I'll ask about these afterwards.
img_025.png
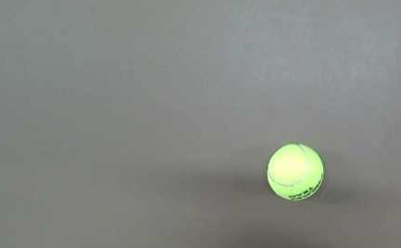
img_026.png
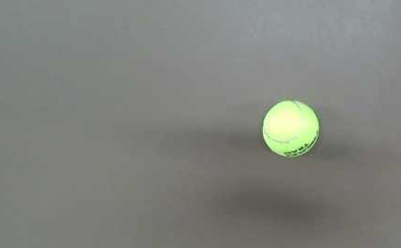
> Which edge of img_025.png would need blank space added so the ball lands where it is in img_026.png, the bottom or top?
bottom
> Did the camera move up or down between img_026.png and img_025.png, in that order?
up
